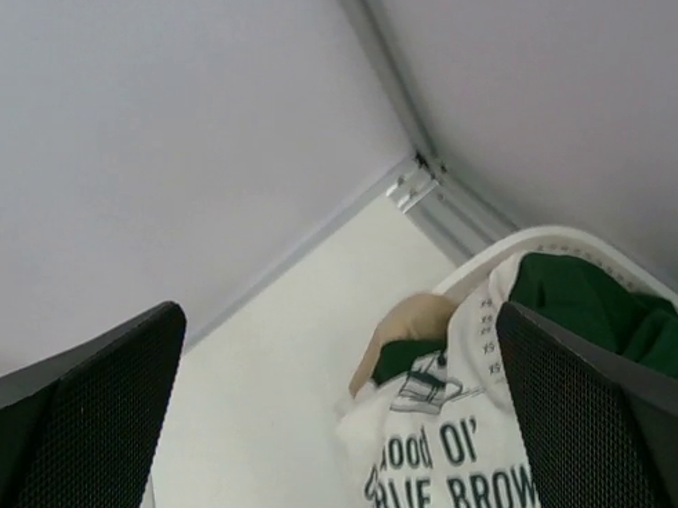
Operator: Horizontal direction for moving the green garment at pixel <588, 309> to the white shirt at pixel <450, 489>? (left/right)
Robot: Left
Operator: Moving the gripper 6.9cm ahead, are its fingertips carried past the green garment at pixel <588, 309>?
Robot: No
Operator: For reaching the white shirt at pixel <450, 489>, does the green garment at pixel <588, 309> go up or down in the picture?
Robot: Down
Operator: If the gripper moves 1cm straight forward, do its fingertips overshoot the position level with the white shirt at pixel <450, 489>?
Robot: No
